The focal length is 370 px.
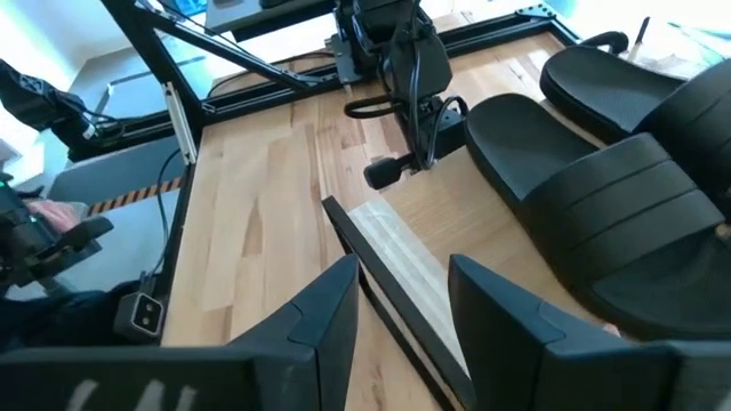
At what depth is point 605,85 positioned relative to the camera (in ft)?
1.158

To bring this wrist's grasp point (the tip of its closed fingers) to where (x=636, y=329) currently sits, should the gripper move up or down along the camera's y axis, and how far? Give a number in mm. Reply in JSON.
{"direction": "down", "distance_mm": 54}

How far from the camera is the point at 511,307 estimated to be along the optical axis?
0.073 meters

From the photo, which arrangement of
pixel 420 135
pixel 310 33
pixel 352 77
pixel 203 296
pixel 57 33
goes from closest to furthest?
pixel 420 135
pixel 203 296
pixel 352 77
pixel 310 33
pixel 57 33

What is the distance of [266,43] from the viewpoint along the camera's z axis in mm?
967

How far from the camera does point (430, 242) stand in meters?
0.314

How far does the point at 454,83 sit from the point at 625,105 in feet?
1.302

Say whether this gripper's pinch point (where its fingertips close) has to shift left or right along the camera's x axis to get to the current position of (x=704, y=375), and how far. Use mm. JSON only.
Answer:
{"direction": "right", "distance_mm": 21}

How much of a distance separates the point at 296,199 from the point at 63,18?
4.005 m

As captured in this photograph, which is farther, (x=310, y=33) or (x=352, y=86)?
(x=310, y=33)

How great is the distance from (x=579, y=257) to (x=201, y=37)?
2.286 feet

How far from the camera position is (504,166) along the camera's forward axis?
317 mm

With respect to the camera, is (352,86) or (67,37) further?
(67,37)

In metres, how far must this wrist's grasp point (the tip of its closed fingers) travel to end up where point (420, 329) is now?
0.143

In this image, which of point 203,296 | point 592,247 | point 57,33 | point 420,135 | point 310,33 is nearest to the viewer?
point 592,247

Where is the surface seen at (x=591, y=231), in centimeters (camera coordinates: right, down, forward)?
(14.5, 1.6, 24.3)

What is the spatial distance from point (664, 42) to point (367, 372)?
0.499m

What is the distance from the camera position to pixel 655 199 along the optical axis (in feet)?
0.770

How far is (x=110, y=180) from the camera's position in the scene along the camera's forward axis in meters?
2.319

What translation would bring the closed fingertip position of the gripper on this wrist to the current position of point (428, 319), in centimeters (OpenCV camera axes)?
(3.1, 6.4, 16.3)

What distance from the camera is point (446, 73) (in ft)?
1.272

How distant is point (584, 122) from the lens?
35.1 centimetres

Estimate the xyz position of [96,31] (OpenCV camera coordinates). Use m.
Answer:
(-2.568, -1.635, 3.424)

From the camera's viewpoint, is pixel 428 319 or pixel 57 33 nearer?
pixel 428 319

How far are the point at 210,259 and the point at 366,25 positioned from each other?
390 mm

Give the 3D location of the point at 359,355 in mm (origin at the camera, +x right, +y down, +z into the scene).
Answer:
(-14, 168, 417)

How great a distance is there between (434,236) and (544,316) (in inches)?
9.78
